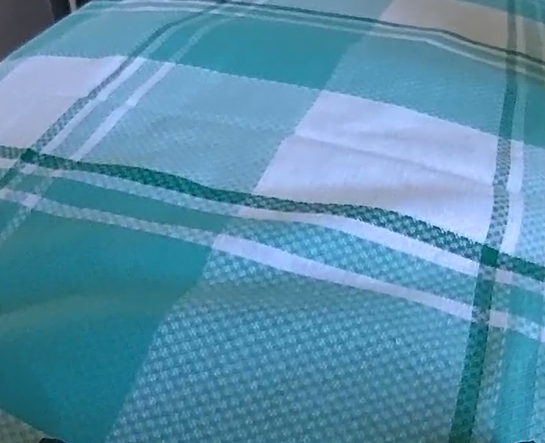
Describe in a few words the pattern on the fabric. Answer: teal and white plaid checks
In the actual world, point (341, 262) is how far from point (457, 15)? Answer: 9.1in.
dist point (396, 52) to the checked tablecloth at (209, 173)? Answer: 5.2in.
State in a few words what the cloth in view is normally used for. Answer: covering a table or other surface
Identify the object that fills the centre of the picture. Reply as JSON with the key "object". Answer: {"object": "cloth"}
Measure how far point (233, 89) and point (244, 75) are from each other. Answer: 0.5in.
